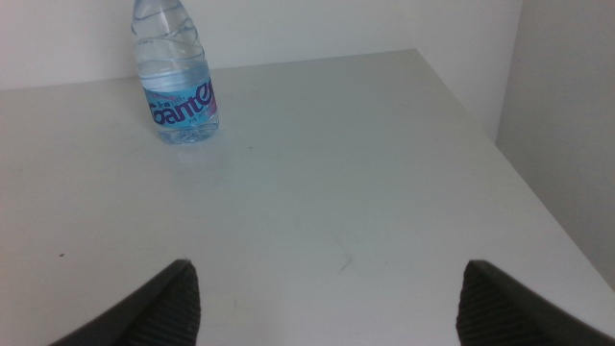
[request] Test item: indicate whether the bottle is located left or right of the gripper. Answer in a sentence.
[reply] The bottle lies to the gripper's left.
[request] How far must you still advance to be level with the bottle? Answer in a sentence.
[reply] Only counting the approach direction, the bottle is forward of the fingertip plane by 31.8 cm.
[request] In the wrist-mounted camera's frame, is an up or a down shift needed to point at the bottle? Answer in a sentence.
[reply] For the jaws to point directly at the bottle, the camera frame direction is up.
